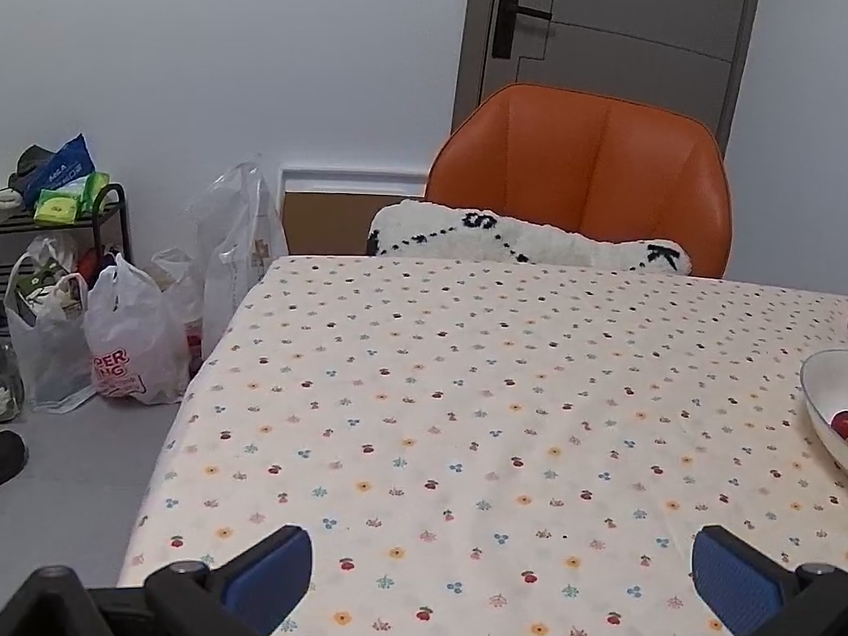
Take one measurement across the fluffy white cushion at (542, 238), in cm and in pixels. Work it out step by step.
True span ≈ 46.9 cm
Edges: (370, 226), (683, 249)
Span in the image = √((683 − 370)² + (249 − 226)²) = 314 px
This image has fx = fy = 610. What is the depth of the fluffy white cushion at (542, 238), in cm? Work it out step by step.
Distance = focal length × true span / span in the image = 610 × 46.9 / 314 = 91.1 cm
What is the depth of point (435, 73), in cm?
157.9
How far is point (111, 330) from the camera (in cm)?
125.4
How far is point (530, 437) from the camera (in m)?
0.389
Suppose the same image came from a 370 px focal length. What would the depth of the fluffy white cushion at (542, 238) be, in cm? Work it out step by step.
Distance = focal length × true span / span in the image = 370 × 46.9 / 314 = 55.3 cm
